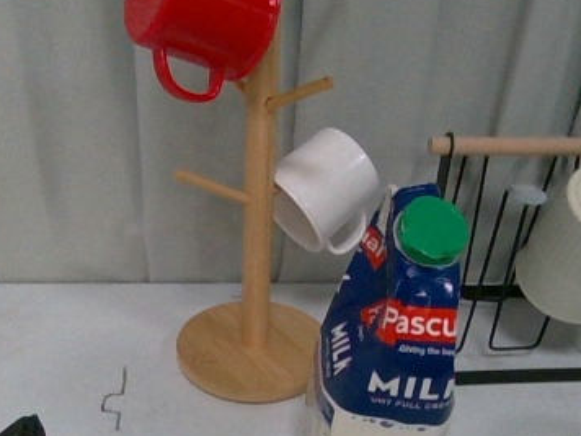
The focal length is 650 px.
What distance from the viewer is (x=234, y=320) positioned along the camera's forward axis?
547 millimetres

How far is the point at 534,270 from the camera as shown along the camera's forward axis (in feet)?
1.61

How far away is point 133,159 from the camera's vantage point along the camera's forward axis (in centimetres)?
54.2

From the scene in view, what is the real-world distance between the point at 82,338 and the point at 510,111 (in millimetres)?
401

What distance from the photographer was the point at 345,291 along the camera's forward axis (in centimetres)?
37.6

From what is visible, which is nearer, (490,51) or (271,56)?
(271,56)

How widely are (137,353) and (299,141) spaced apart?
0.22 m

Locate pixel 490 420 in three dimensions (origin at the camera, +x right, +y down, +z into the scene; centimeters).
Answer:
(14.7, 14.9, 47.8)

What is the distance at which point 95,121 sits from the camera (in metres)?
0.52

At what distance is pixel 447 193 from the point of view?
1.853 feet

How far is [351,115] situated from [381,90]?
2.9 centimetres

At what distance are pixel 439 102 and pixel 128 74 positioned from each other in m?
0.25

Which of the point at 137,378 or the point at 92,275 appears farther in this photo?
the point at 92,275

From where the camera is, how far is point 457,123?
1.856 ft

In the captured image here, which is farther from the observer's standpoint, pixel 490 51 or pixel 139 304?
pixel 139 304

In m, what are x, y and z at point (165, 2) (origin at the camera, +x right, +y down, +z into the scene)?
(-0.067, -0.114, 0.355)

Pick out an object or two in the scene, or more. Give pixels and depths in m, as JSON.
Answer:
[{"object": "milk", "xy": [387, 376], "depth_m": 0.298}]

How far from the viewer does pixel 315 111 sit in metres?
0.53
